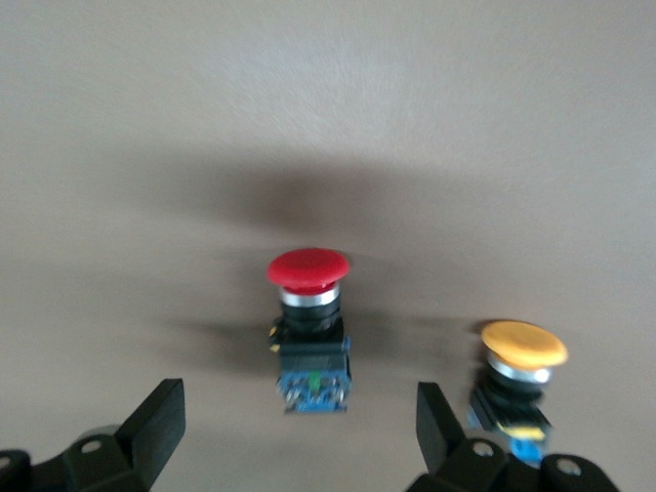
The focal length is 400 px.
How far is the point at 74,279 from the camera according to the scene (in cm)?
20.9

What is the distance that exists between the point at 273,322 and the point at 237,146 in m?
0.095

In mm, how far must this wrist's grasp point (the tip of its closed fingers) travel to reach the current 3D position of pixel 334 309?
44

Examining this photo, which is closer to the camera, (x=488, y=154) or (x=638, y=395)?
(x=488, y=154)

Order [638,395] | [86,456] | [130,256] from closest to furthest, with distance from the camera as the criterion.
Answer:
[86,456], [130,256], [638,395]

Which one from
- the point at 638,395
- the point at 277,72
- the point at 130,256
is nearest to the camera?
the point at 277,72

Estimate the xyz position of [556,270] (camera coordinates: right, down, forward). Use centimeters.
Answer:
(12.0, 1.2, 21.0)

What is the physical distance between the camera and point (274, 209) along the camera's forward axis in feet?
0.659

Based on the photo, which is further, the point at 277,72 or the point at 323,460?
the point at 323,460

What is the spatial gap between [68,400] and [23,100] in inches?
6.46

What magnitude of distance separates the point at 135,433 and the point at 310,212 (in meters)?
0.122

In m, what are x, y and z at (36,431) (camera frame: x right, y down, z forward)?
(-0.175, 0.109, 0.234)

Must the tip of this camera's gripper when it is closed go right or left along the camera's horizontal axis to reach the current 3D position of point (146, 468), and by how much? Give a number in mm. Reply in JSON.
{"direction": "left", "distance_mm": 45}

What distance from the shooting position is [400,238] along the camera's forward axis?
20.5cm

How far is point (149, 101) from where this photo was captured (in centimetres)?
18.6

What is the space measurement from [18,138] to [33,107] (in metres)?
0.018

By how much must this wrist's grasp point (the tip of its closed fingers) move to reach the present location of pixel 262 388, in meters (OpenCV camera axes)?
(-0.028, 0.022, 0.065)

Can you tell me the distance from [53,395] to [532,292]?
0.277m

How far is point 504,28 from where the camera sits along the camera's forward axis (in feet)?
0.587

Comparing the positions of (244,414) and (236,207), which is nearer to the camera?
(236,207)

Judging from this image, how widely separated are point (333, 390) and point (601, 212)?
0.538 feet

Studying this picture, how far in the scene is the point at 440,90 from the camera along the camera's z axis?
18.6cm

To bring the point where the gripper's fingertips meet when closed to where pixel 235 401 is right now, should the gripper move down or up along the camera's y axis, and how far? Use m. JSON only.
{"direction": "down", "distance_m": 0.030}

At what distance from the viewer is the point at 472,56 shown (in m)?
0.182

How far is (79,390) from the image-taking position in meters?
0.227

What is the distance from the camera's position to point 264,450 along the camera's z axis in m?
0.239

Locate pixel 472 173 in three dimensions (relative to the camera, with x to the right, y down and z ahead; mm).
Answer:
(70, -37, 196)
